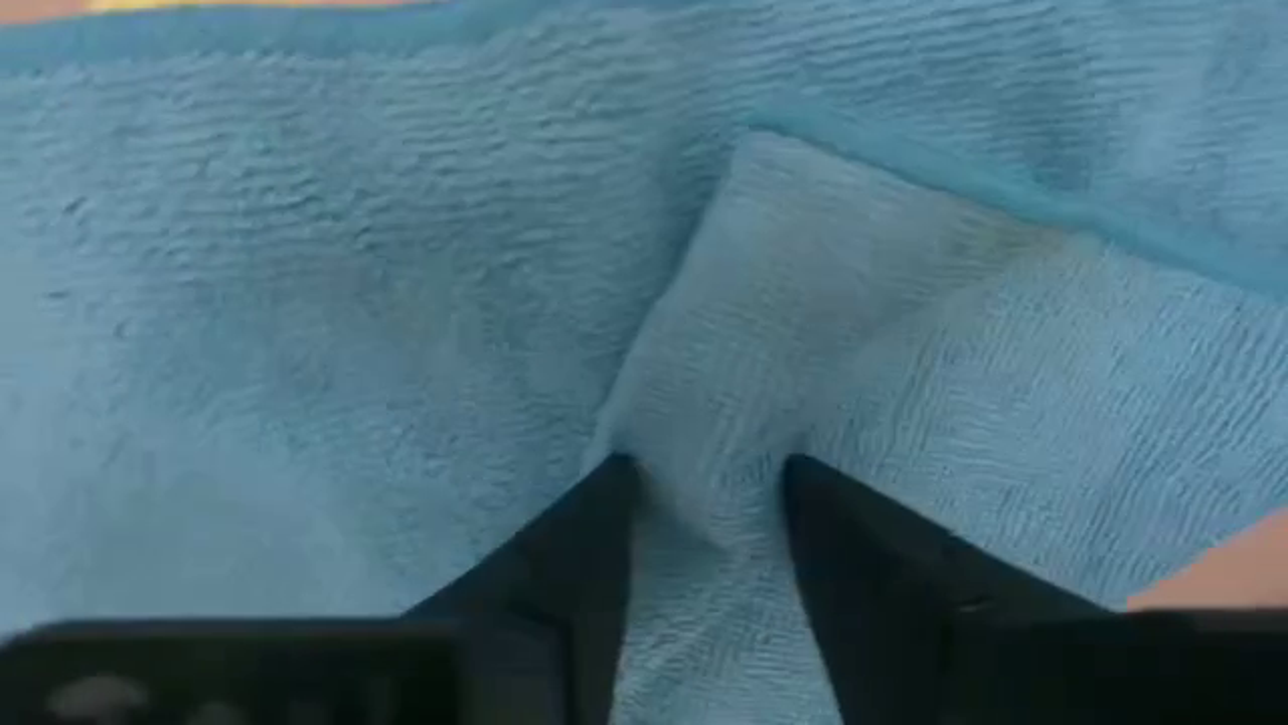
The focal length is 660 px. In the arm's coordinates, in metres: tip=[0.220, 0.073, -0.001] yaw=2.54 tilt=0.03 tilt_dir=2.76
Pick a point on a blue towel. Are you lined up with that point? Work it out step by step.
Blue towel: pixel (705, 383)
Where the gripper would land: (708, 476)
Error right in the image ≈ -0.001 m
Error up in the image ≈ 0.017 m
Image right, in the arm's axes = (cos(yaw), sin(yaw)) = (cos(2.54), sin(2.54)) = (-0.824, 0.566)
Image up, in the arm's axes = (-sin(yaw), cos(yaw)) = (-0.566, -0.824)
Move = error right × image right + error up × image up = -0.001 × (-0.824, 0.566) + 0.017 × (-0.566, -0.824) = (-0.009, -0.015) m
New position = tip + move = (0.220, 0.073) + (-0.009, -0.015) = (0.211, 0.058) m
Length of the move = √((-0.009)² + (-0.015)²) = 0.017 m
Lined up (within 0.02 m)? 0.017 < 0.02, so yes
